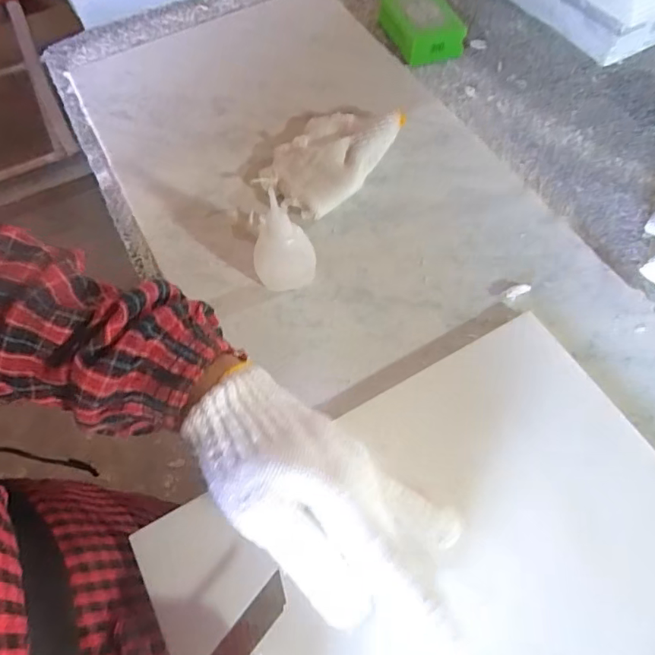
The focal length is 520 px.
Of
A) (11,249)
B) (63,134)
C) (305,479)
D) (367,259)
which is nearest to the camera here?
(305,479)

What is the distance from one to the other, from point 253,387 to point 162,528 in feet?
0.399

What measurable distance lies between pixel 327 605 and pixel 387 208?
309 millimetres

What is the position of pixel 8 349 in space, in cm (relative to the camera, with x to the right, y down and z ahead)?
(-16.0, 1.1, 26.3)

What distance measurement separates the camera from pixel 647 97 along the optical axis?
48.7cm

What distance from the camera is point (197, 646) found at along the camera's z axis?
288 mm

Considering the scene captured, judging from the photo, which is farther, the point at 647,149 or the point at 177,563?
the point at 647,149

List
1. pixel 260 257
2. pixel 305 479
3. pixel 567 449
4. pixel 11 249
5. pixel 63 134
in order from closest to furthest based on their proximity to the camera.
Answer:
pixel 305 479, pixel 11 249, pixel 567 449, pixel 260 257, pixel 63 134

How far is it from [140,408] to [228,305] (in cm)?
14.7

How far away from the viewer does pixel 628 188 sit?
1.458 ft

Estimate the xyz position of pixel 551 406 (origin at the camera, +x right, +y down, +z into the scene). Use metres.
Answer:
(0.145, 0.051, 0.341)

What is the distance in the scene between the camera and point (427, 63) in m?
0.530

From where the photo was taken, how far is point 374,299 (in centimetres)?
39.8

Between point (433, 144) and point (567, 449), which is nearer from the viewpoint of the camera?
point (567, 449)

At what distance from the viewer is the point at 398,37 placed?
0.545m

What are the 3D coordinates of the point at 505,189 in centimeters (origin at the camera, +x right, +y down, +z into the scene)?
(15.1, -11.7, 44.5)

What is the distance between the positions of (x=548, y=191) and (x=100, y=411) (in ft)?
1.268

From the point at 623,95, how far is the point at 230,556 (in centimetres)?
52.2

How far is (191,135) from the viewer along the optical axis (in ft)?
1.658

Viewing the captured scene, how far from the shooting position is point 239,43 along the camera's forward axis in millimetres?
573

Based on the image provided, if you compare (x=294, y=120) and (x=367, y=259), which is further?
(x=294, y=120)

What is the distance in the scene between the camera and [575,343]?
36.9 cm

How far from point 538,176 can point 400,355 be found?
213 mm
